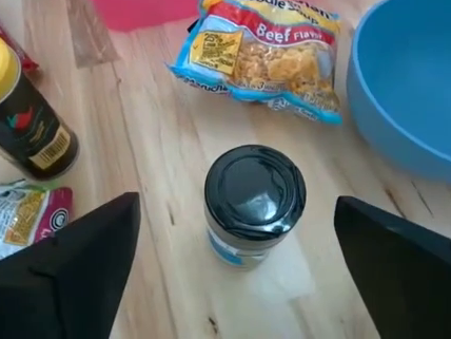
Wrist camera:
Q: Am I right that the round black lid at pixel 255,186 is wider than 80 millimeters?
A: nope
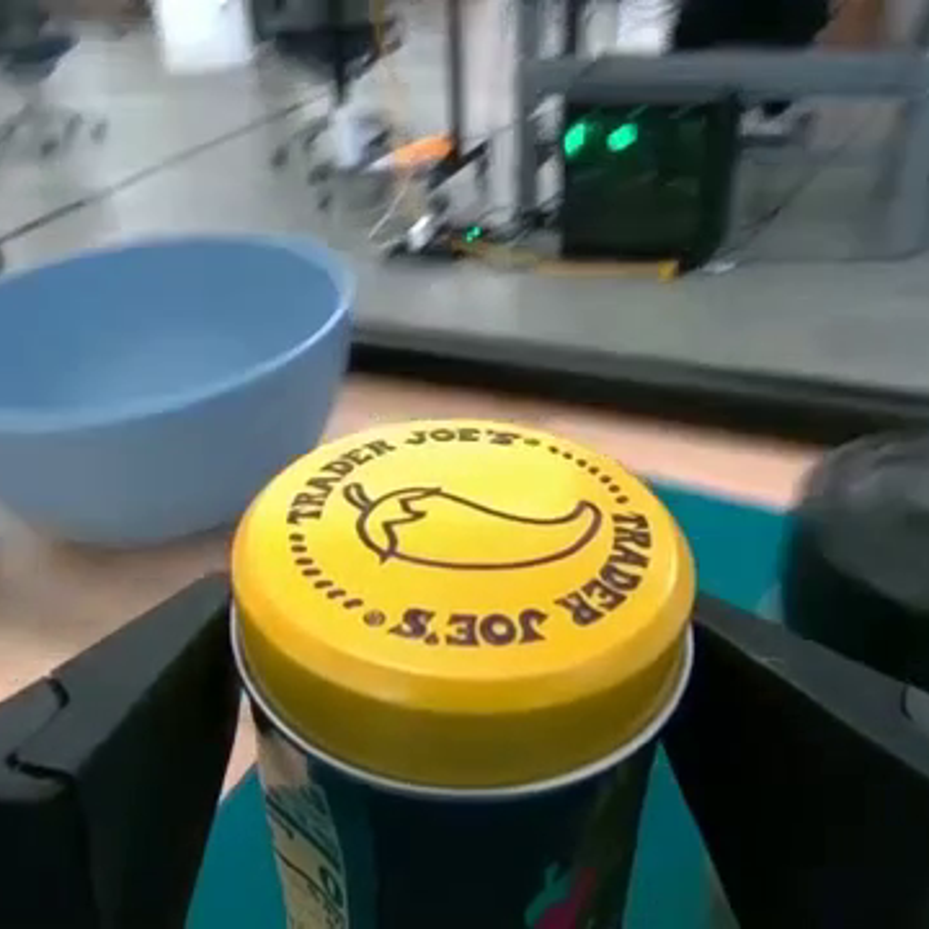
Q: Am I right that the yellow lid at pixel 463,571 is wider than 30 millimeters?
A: yep
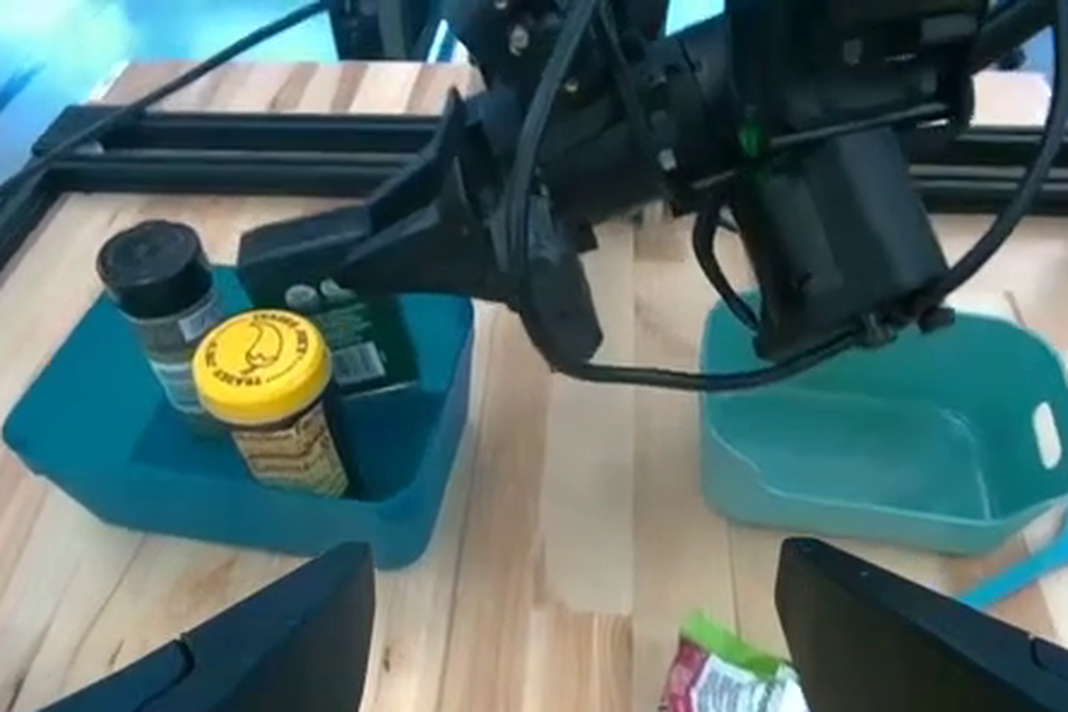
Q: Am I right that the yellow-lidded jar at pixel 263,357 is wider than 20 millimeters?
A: yep
